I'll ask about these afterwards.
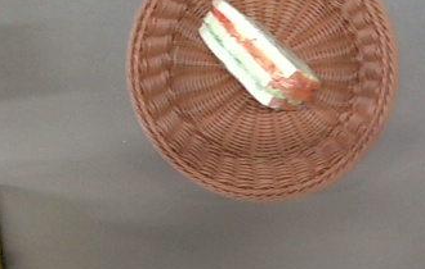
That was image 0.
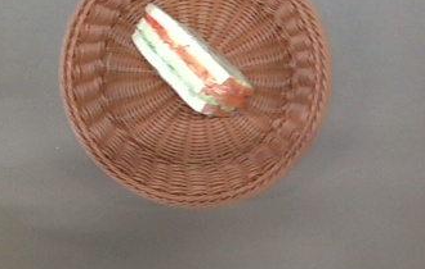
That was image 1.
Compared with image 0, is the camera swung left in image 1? no
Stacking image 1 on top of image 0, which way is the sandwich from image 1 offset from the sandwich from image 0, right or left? left
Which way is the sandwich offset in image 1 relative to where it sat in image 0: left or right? left
